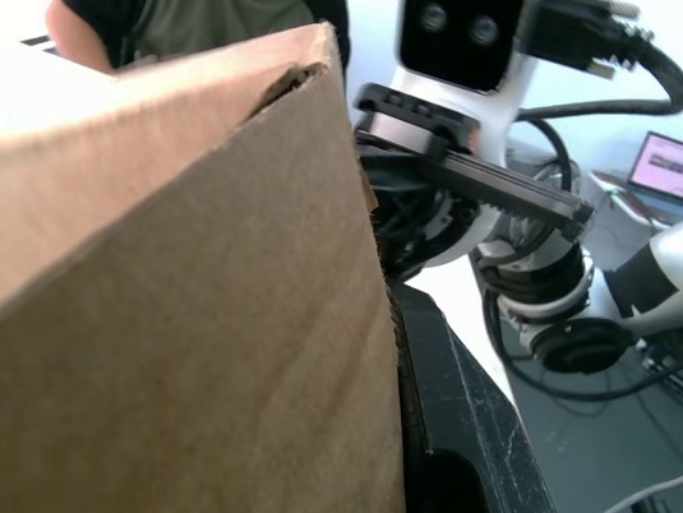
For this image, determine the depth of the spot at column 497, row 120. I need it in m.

Approx. 0.174 meters

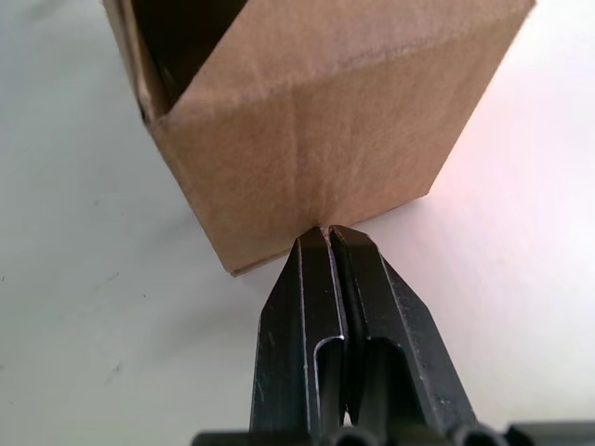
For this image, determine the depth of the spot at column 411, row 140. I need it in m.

Approx. 0.078 meters

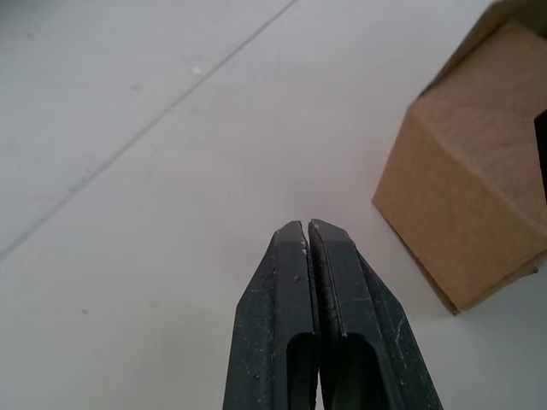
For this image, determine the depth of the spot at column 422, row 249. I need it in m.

Approx. 0.152 meters

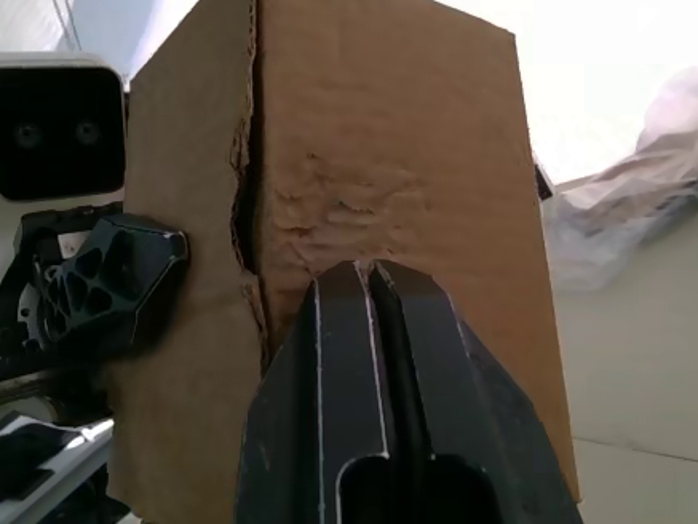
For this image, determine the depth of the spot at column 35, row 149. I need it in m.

Approx. 0.191 meters

